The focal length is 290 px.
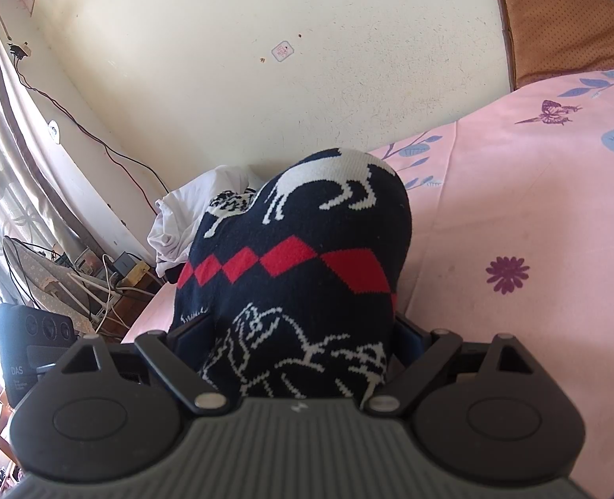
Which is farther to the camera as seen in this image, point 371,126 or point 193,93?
point 193,93

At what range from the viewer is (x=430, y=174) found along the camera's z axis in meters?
0.28

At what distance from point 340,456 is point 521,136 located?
288 millimetres

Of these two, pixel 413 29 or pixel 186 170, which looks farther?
pixel 186 170

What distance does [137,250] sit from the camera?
71.6cm

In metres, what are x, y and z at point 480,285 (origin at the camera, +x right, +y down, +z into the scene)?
(0.090, 0.019, 0.133)

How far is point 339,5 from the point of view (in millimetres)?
279

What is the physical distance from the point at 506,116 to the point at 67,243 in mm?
1273

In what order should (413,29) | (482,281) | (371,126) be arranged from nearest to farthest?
1. (482,281)
2. (413,29)
3. (371,126)

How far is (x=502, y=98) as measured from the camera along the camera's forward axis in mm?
255

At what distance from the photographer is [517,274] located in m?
0.12

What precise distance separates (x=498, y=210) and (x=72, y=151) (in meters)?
0.90

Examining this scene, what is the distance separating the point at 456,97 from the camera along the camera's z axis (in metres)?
0.29

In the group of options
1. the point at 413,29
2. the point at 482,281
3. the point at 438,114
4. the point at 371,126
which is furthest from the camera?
the point at 371,126

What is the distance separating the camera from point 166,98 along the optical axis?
0.53 meters

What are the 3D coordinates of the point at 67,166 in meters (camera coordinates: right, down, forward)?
(-0.692, -0.239, 0.616)

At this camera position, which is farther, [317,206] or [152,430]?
[317,206]

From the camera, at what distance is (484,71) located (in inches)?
9.68

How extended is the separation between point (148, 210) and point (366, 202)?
760mm

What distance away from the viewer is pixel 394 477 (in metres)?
0.04

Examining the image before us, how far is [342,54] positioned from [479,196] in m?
0.27

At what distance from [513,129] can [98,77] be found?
875mm

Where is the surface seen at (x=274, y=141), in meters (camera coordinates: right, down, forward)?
(-0.059, -0.194, 0.503)
